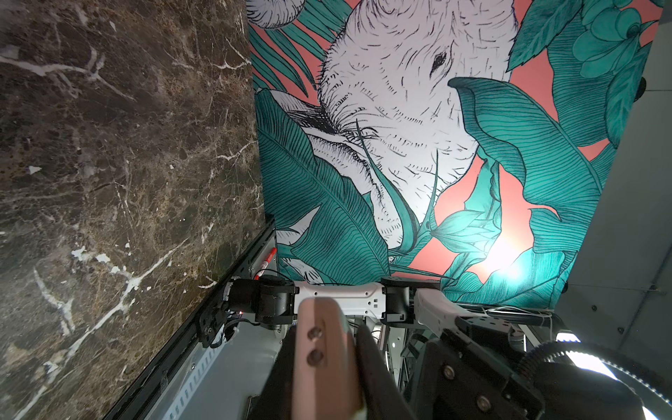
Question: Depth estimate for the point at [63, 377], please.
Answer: 22.4 centimetres

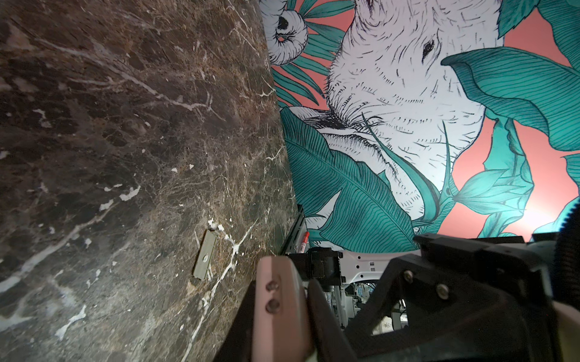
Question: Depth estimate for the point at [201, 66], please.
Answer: 32.0 centimetres

